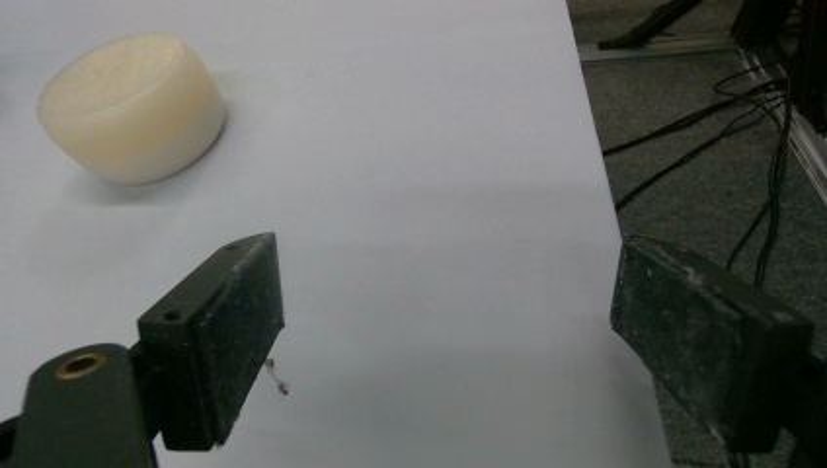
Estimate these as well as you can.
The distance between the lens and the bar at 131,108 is 6 in.
